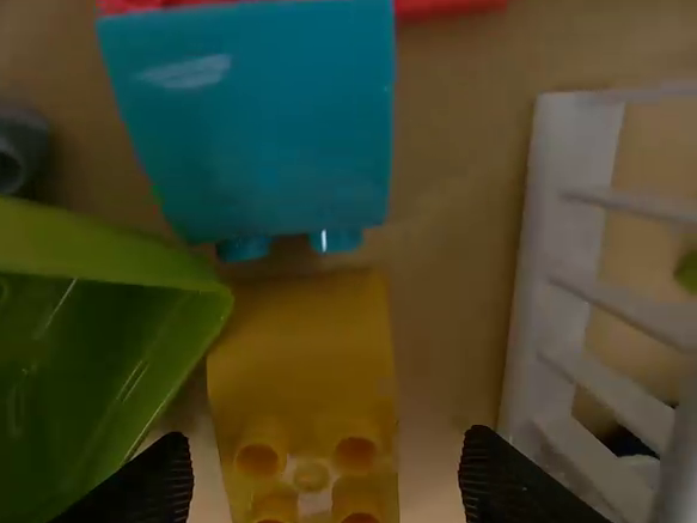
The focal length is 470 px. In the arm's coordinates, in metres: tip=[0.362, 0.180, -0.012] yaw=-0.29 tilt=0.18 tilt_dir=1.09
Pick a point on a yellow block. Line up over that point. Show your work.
Yellow block: at (307, 377)
Where the gripper would land: (328, 455)
Gap right in the picture ≈ -0.004 m
Gap up in the picture ≈ 0.024 m
Picture right, in the arm's axes = (cos(yaw), sin(yaw)) = (cos(-0.29), sin(-0.29)) = (0.958, -0.286)
Picture up, in the arm's axes = (-sin(yaw), cos(yaw)) = (0.286, 0.958)
Move = gap right · picture right + gap up · picture up = -0.004 · (0.958, -0.286) + 0.024 · (0.286, 0.958) = (0.003, 0.024) m
Goal = tip + move = (0.362, 0.180) + (0.003, 0.024) = (0.365, 0.204) m
Length of the move = √(0.003² + 0.024²) = 0.024 m
Lined up before moving (within 0.02 m)? 0.024 ≥ 0.02, so no
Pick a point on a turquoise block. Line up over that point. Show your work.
Turquoise block: at (269, 125)
Where the gripper would land: (328, 455)
Gap right in the picture ≈ -0.008 m
Gap up in the picture ≈ 0.063 m
Picture right, in the arm's axes = (cos(yaw), sin(yaw)) = (cos(-0.29), sin(-0.29)) = (0.958, -0.286)
Picture up, in the arm's axes = (-sin(yaw), cos(yaw)) = (0.286, 0.958)
Move = gap right · picture right + gap up · picture up = -0.008 · (0.958, -0.286) + 0.063 · (0.286, 0.958) = (0.010, 0.063) m
Goal = tip + move = (0.362, 0.180) + (0.010, 0.063) = (0.372, 0.243) m
Length of the move = √(0.010² + 0.063²) = 0.064 m
Lined up before moving (within 0.02 m)? 0.064 ≥ 0.02, so no
